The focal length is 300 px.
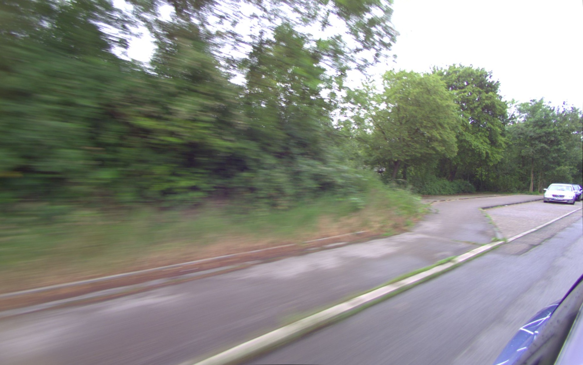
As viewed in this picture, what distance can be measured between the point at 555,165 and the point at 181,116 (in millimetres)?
47320

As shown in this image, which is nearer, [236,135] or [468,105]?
[236,135]

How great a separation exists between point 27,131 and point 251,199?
4302 millimetres

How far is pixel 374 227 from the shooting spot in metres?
7.90

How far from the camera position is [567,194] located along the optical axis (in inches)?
857

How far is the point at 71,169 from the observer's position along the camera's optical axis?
466 centimetres

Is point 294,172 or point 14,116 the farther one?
point 294,172

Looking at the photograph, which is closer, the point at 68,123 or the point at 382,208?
the point at 68,123

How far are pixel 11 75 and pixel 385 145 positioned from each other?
23434 millimetres

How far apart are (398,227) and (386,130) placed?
19837 mm

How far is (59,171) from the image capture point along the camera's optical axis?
185 inches

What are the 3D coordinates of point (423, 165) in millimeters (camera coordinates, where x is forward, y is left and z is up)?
(35024, -15745, 1453)

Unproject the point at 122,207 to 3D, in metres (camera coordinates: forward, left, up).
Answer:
(5.51, 3.02, -0.50)

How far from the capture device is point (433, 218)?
10.4m

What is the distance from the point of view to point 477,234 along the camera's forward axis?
8.09 meters

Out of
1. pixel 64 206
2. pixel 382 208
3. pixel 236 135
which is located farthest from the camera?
pixel 382 208

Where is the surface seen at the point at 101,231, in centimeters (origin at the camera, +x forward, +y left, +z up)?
(458, 283, -76)

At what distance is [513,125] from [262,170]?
4524 centimetres

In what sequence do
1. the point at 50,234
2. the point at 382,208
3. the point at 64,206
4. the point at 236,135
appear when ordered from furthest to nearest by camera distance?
the point at 382,208
the point at 236,135
the point at 64,206
the point at 50,234

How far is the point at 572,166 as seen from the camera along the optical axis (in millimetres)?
34976

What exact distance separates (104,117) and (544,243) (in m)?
10.2

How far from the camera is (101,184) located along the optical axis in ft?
17.7

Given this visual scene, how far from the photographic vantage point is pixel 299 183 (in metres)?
7.93
